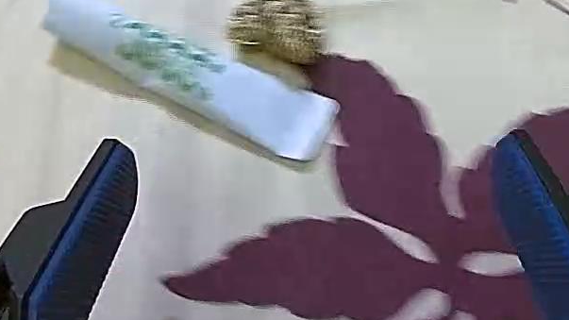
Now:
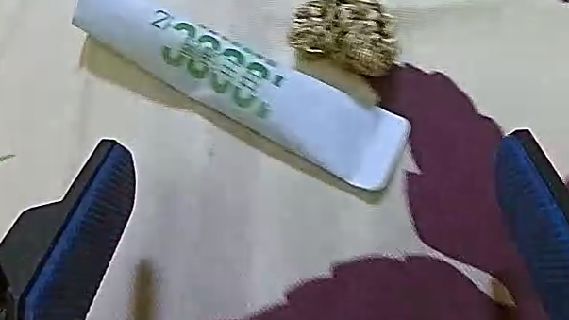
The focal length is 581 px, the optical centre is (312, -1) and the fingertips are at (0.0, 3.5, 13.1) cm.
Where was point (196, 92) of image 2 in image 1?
[147, 82]
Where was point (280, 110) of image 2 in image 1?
[219, 94]
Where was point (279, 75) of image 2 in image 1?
[219, 65]
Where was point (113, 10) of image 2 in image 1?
[77, 14]
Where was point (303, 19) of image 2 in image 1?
[239, 16]
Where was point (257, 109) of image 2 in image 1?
[198, 94]
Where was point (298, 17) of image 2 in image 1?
[235, 15]
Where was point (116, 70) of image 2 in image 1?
[81, 67]
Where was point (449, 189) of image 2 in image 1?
[374, 160]
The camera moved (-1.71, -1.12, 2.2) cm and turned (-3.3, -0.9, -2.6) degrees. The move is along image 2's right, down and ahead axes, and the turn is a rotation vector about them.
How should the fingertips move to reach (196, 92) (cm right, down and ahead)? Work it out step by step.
Match in image 1: (147, 82)
Lens distortion: small
Corrected for the turn = (147, 82) rotated by (3.3, 0.9, 2.6) degrees = (155, 41)
Disparity in y = 41 - 92 = -51 px
Pixels from centre = 41 - (-1) = 42 px
Depth = (focal length · move down - pixels from centre · move ahead) / disparity = (581 · (-1.12) - 42 · 2.2) / (-51) = (-650.72 - 92.4) / (-51) = -743.12 / (-51) = 14.6 cm
Right of the camera = (x - centre x) · depth / focal length = (196 - 312) · 14.6 / 581 = -2.9 cm
Down from the camera = (y - centre y) · depth / focal length = (92 - (-1)) · 14.6 / 581 = 2.3 cm
From the fingertips = (right, down, depth) - fingertips = (-2.9, 2.3, 14.6) - (0.0, 3.5, 13.1) = (-2.9, -1.2, 1.5) cm
If I closed now, would that point be between the fingertips? no
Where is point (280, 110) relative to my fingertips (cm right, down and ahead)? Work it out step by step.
Match in image 1: (219, 94)
Lens distortion: small
Corrected for the turn = (219, 94) rotated by (3.3, 0.9, 2.6) degrees = (226, 56)
Disparity in x = 226 - 280 = -54 px
Pixels from centre = 226 - 312 = -86 px
Depth = (focal length · move right - pixels from centre · move ahead) / disparity = (581 · (-1.71) - (-86) · 2.2) / (-54) = (-993.51 - (-189.2)) / (-54) = -804.31 / (-54) = 14.9 cm
Right of the camera = (x - centre x) · depth / focal length = (280 - 312) · 14.9 / 581 = -0.8 cm
Down from the camera = (y - centre y) · depth / focal length = (110 - (-1)) · 14.9 / 581 = 2.8 cm
From the fingertips = (right, down, depth) - fingertips = (-0.8, 2.8, 14.9) - (0.0, 3.5, 13.1) = (-0.8, -0.7, 1.8) cm
If I closed now, would that point be between the fingertips? no
